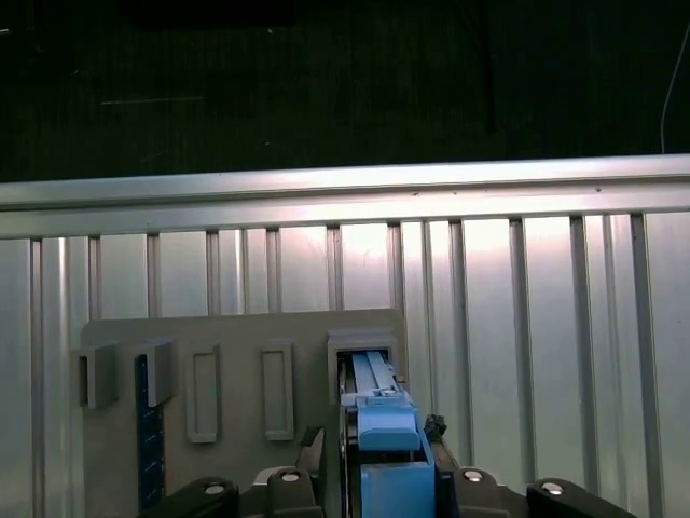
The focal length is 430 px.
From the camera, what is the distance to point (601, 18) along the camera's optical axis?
1.079 m

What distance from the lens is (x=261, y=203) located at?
0.280m

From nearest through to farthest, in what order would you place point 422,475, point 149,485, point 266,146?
point 422,475, point 149,485, point 266,146

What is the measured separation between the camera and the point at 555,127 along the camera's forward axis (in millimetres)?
1055

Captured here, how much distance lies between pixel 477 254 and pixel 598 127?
101.4cm

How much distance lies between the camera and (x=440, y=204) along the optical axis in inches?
10.97

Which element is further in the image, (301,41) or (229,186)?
(301,41)

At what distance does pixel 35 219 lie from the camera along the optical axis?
280 mm

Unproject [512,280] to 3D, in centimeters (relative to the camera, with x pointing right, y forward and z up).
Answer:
(11.0, 27.8, -1.0)

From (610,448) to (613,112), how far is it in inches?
41.92

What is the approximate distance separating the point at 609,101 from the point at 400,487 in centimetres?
124.4

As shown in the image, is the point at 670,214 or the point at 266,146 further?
the point at 266,146

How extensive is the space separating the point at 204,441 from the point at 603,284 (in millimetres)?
272

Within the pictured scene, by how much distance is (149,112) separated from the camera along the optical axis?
1060 millimetres

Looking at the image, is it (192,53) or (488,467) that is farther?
(192,53)

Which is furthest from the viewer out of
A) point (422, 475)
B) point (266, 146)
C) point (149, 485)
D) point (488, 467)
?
point (266, 146)

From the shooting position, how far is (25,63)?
107.1 centimetres

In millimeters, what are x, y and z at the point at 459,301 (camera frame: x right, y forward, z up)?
(76, 279, -24)

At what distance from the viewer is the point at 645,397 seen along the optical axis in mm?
274

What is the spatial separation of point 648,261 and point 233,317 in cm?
27.1

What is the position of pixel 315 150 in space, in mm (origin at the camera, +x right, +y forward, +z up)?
(-69, 1047, 280)

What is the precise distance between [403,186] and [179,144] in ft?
3.045

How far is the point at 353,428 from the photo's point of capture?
13.1cm
